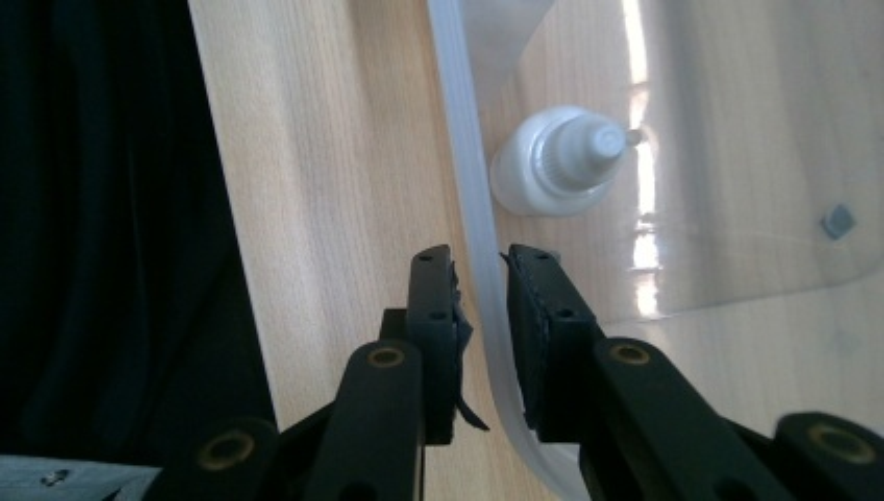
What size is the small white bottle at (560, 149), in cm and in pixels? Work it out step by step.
True size ≈ 2.9 cm
Opposite edges: (535, 214), (577, 107)
Size in the image = √((577 − 535)² + (214 − 107)²) = 115 px
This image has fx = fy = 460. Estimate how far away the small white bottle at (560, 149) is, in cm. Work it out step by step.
Distance from the camera = focal length × true size ÷ size in the image = 460 × 2.9 ÷ 115 = 11.6 cm
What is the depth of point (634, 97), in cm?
17.4
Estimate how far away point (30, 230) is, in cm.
16.9
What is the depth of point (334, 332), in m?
0.180
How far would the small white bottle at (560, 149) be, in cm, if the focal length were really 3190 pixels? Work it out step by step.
Distance from the camera = focal length × true size ÷ size in the image = 3190 × 2.9 ÷ 115 = 80.4 cm
